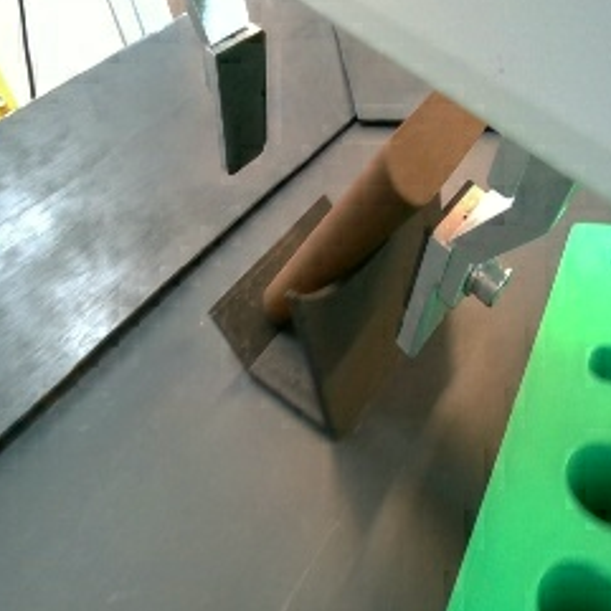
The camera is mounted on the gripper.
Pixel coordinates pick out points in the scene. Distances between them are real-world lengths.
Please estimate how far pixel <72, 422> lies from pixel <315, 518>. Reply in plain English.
Roughly 21.2 centimetres.

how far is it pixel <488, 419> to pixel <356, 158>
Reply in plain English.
It comes to 29.3 centimetres.

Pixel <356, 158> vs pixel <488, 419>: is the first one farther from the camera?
Yep

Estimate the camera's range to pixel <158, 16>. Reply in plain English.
Looks like 50.2 centimetres.

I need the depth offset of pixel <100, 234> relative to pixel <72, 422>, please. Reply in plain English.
Looks like 6.6 centimetres.

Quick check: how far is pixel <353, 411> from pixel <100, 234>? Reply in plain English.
The distance is about 27.7 centimetres.

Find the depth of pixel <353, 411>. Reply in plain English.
I'd say 22.0 centimetres.

